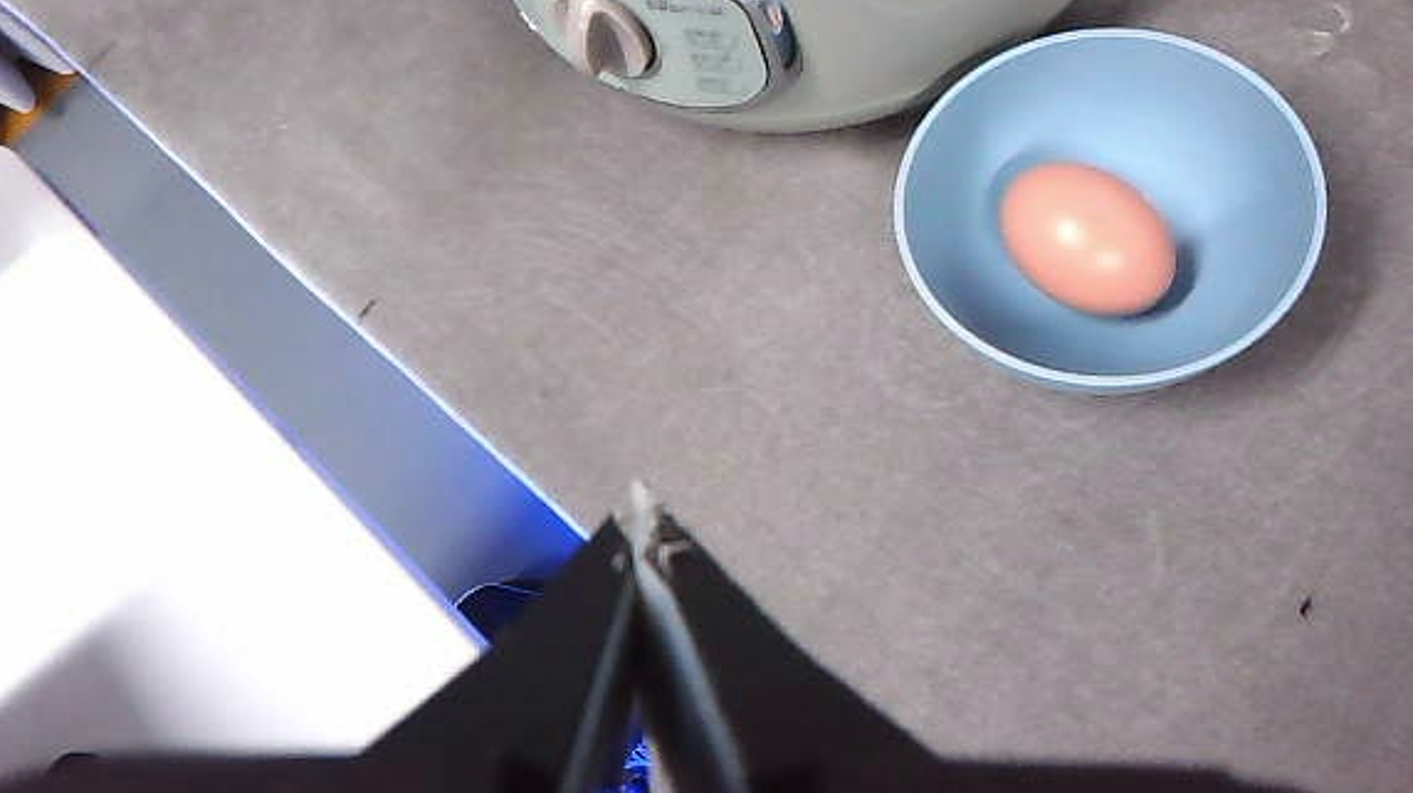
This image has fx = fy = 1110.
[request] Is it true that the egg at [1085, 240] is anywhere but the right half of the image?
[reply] No.
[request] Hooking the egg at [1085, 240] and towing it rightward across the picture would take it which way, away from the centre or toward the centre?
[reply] Away from the centre.
